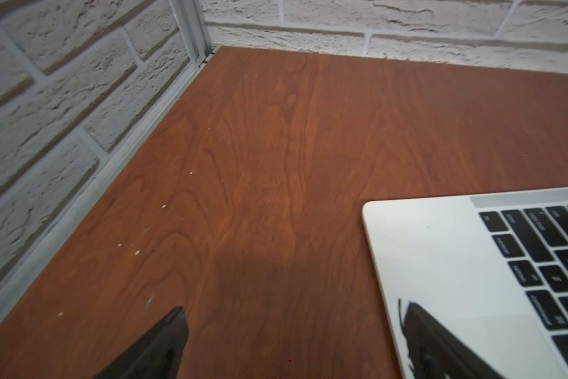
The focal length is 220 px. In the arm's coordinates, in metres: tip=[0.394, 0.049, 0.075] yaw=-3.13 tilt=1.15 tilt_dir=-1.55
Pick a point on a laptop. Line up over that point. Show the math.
Laptop: at (506, 263)
Spot straight below the gripper: (300, 333)
Gap right in the image ≈ 0.148 m
Gap up in the image ≈ 0.037 m
Image right, in the arm's axes = (cos(yaw), sin(yaw)) = (cos(-3.13), sin(-3.13)) = (-1.000, -0.012)
Image up, in the arm's axes = (-sin(yaw), cos(yaw)) = (0.012, -1.000)
Move = gap right × image right + gap up × image up = 0.148 × (-1.000, -0.012) + 0.037 × (0.012, -1.000) = (-0.148, -0.039) m
Target = tip + move = (0.394, 0.049) + (-0.148, -0.039) = (0.246, 0.010) m
Distance to move = √((-0.148)² + (-0.039)²) = 0.153 m
Lined up before moving (within 0.02 m)? 0.153 ≥ 0.02, so no
